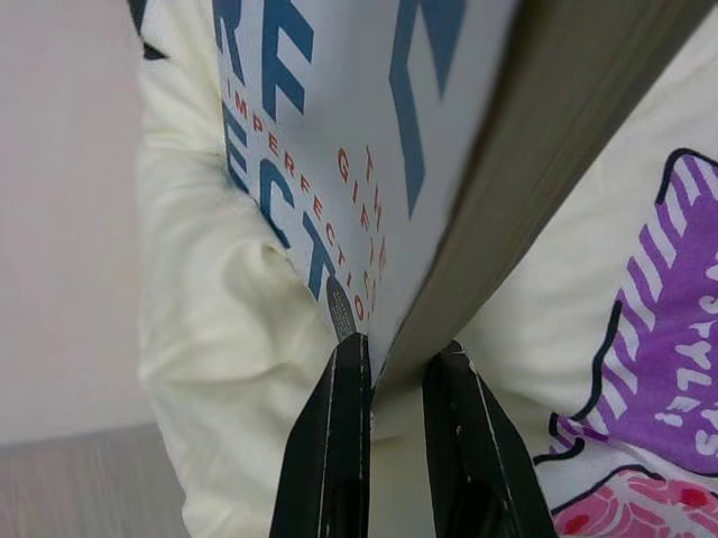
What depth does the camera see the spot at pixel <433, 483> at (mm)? 82 mm
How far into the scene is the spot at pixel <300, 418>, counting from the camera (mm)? 77 mm
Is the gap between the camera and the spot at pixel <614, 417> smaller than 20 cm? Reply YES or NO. YES
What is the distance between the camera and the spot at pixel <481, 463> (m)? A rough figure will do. 0.07 m
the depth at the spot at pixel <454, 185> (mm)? 53 mm
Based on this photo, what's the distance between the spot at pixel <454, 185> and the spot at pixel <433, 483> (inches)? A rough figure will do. 2 in
